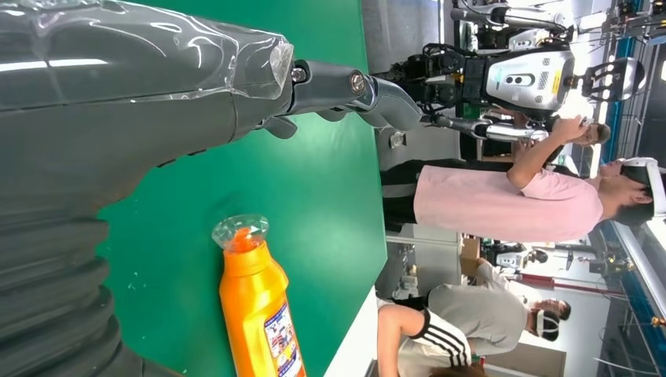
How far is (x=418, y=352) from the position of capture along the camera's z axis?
46.77 inches

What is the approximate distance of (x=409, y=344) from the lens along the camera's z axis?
3.917ft

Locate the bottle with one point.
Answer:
[254,307]
